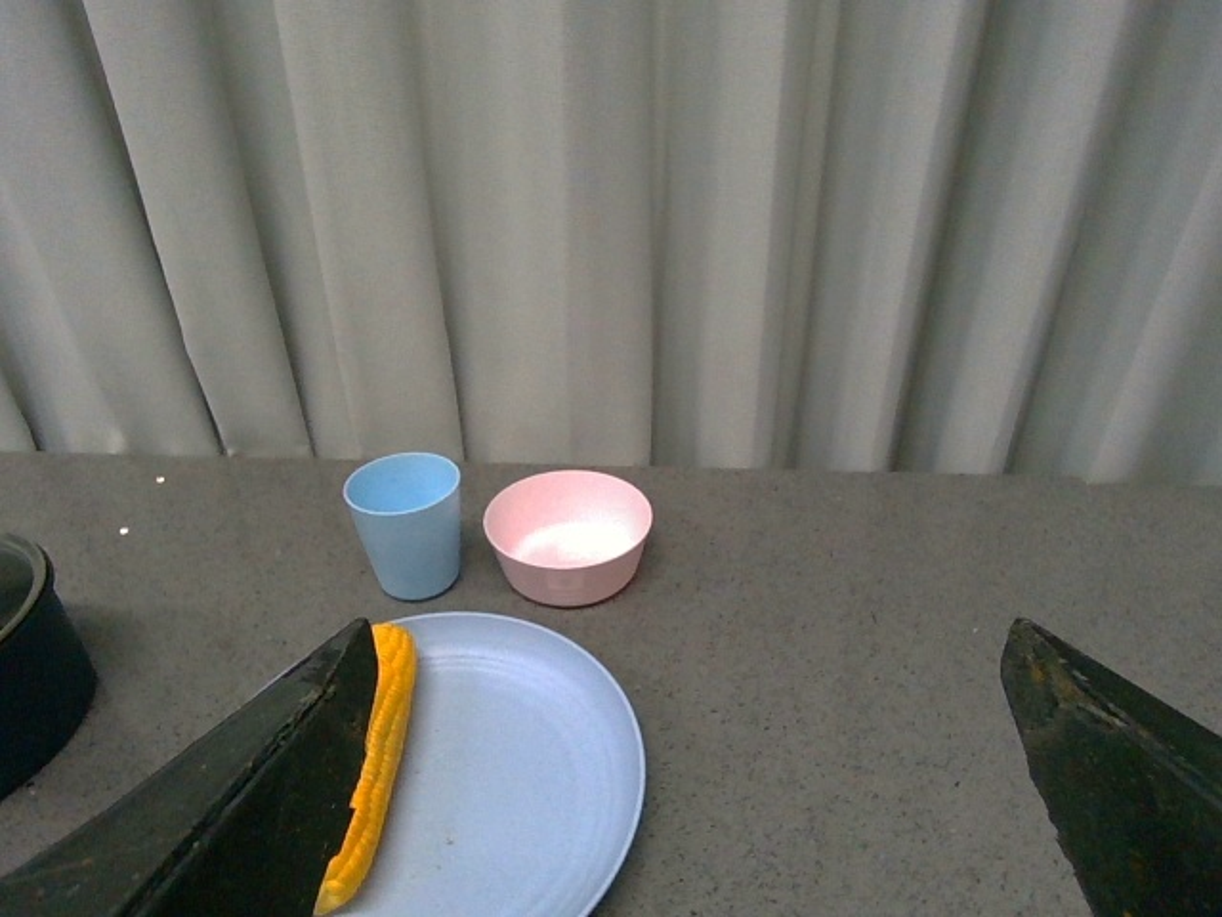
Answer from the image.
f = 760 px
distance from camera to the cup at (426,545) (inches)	19.9
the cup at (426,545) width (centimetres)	6.7
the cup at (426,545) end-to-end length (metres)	0.102
